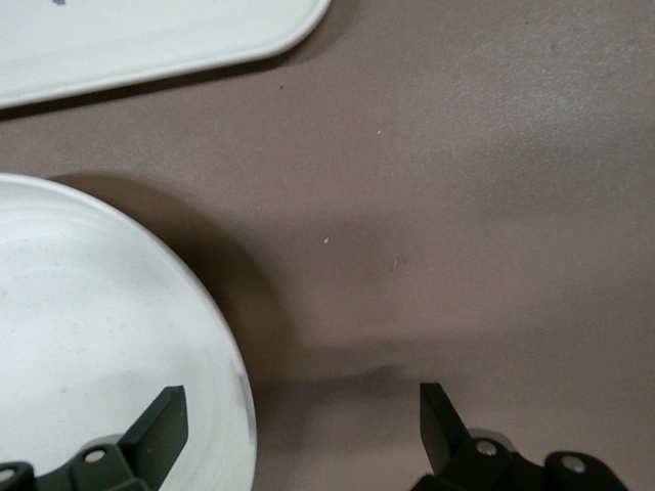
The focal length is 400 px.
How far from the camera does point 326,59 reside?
15.2cm

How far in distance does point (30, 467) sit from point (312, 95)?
0.483 ft

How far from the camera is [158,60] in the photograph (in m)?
0.154

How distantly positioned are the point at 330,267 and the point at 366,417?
0.071 metres

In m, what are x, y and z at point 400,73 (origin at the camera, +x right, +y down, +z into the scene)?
(0.027, -0.066, 0.151)

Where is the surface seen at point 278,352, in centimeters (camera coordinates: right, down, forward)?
(-2.3, 4.7, 17.7)

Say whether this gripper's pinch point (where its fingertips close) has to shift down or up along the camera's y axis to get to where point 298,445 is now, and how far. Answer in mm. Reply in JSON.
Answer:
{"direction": "down", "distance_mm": 33}

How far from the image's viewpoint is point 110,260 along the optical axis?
0.170m

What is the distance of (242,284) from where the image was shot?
0.567 feet

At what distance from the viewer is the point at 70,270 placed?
174 millimetres

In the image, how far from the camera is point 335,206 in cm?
16.2

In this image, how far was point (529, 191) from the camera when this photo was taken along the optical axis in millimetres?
153

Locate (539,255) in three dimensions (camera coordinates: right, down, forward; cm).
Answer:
(8.4, 0.3, 15.7)

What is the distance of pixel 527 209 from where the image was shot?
0.155m

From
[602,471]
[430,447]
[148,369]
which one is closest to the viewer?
[602,471]

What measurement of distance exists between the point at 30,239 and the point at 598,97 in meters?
0.237

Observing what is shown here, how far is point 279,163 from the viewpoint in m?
0.162

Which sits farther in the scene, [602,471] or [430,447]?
[430,447]

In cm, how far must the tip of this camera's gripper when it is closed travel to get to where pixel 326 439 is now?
3.5

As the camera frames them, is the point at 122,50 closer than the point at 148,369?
Yes

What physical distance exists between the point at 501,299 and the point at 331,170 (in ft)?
0.287

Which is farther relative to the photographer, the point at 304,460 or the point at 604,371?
the point at 304,460

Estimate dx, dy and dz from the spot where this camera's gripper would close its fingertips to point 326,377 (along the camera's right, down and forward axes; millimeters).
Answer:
(9, -1, 13)

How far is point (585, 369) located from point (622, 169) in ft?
0.269

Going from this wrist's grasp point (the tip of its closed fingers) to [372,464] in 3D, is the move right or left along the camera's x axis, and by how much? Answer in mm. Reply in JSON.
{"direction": "right", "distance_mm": 30}

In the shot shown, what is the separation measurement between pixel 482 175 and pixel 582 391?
10.1cm

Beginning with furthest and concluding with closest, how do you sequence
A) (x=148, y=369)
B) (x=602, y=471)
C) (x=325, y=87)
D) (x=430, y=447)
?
1. (x=148, y=369)
2. (x=325, y=87)
3. (x=430, y=447)
4. (x=602, y=471)
